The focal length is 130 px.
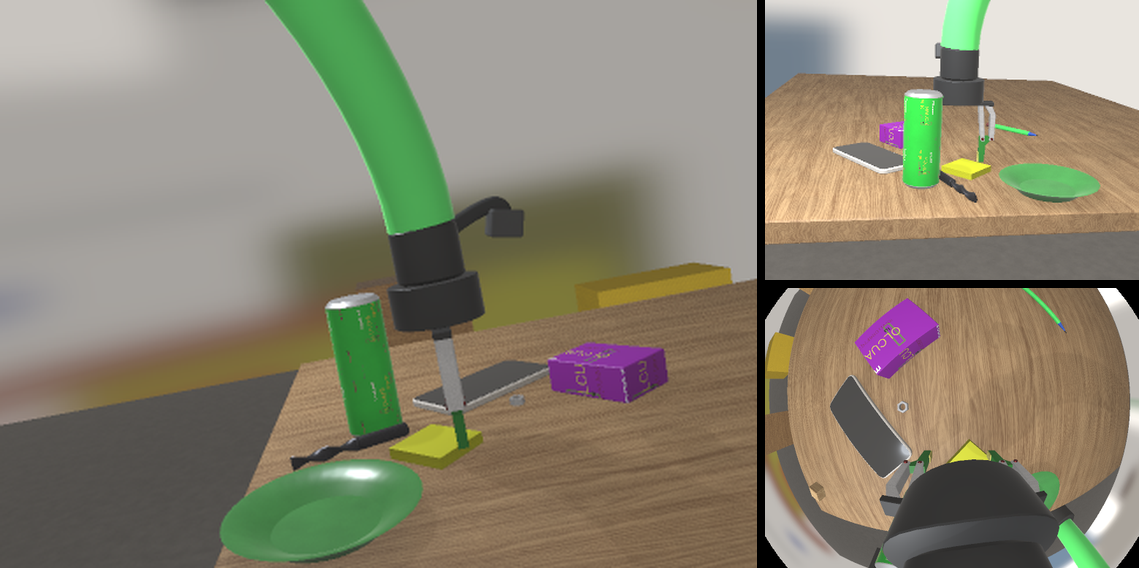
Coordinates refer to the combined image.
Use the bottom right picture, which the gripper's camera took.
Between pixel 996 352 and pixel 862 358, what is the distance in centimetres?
19.1

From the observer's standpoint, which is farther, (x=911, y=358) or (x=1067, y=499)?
(x=1067, y=499)

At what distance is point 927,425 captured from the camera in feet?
0.56

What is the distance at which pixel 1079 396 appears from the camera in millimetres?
163

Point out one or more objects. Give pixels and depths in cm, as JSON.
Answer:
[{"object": "phone", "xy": [868, 429], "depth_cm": 16.0}, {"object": "box", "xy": [897, 338], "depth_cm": 11.6}, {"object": "nut", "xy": [899, 407], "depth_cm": 16.0}, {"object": "pen", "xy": [1045, 309], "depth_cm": 12.7}, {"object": "cube", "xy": [817, 491], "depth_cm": 17.0}]

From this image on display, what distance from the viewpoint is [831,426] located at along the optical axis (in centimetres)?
16.6

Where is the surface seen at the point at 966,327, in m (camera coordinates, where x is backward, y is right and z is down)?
(-0.144, 0.019, -0.134)

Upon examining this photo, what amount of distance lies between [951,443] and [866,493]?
18.5 cm

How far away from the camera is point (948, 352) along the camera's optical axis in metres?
0.15

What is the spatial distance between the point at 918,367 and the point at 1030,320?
191mm

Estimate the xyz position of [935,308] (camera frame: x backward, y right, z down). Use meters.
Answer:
(-0.137, -0.023, -0.169)

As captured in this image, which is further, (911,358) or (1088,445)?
(1088,445)

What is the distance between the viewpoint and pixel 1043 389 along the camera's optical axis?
0.529 ft

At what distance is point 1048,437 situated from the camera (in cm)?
17.6

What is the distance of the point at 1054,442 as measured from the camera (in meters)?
0.18

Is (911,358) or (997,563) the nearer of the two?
(997,563)

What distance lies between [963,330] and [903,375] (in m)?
0.10

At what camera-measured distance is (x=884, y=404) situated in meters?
0.16
